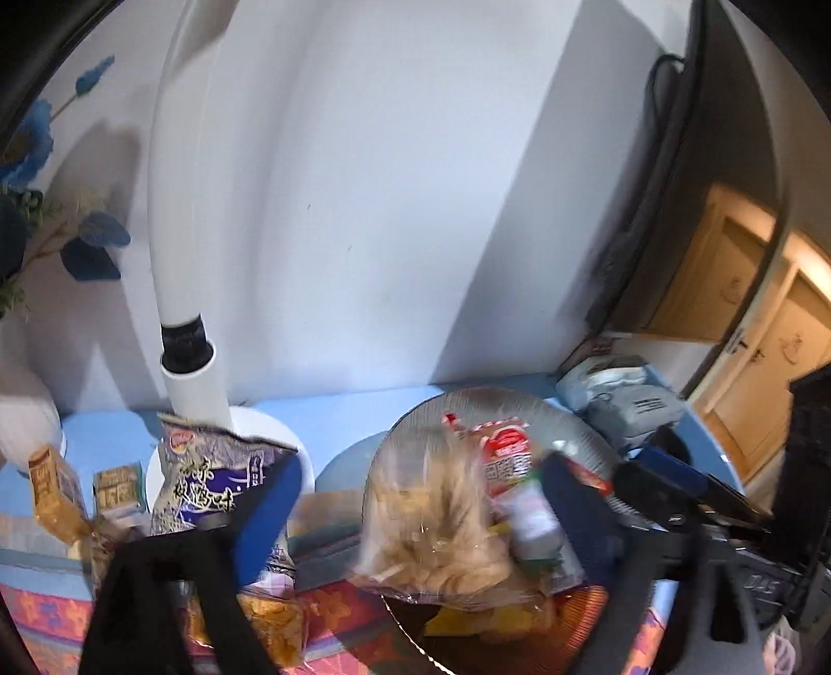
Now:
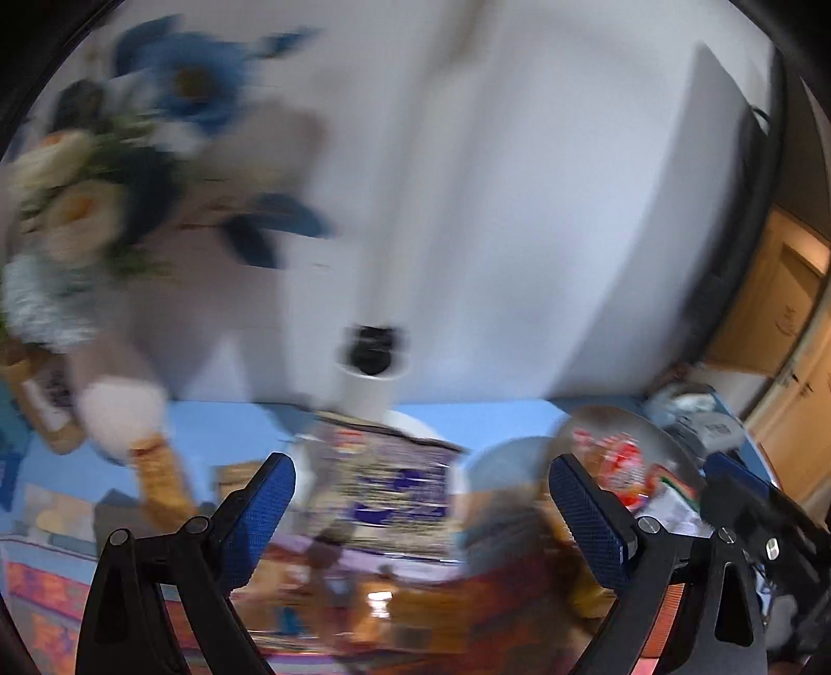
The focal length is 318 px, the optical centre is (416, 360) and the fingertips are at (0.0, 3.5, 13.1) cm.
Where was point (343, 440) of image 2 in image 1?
[177, 441]
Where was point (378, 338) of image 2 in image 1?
[178, 336]
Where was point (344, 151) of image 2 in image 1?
[146, 161]
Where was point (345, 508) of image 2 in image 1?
[176, 509]
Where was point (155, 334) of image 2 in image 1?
[43, 354]
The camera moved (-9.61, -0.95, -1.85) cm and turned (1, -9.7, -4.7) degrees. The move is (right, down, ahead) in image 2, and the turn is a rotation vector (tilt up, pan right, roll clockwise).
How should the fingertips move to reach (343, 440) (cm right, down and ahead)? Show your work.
Match in image 1: (177, 441)
Lens distortion: too large to triangulate
Depth ≈ 22.9 cm
Right of the camera ≈ -5.5 cm
Down from the camera ≈ 6.0 cm
Offset = (right, down, depth) − fingertips = (-5.5, 6.0, 22.9) − (0.0, 3.5, 13.1) = (-5.5, 2.5, 9.8) cm
Is that point where the fingertips would close? no
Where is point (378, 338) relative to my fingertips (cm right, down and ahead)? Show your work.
Match in image 1: (178, 336)
Lens distortion: too large to triangulate
Depth ≈ 20.2 cm
Right of the camera = (x − centre x) × depth / focal length = (378 − 416) × 20.2 / 318 = -2.4 cm
Down from the camera = (y − centre y) × depth / focal length = (338 − 360) × 20.2 / 318 = -1.4 cm
Offset = (right, down, depth) − fingertips = (-2.4, -1.4, 20.2) − (0.0, 3.5, 13.1) = (-2.4, -4.9, 7.1) cm
Is that point where the fingertips would close? no
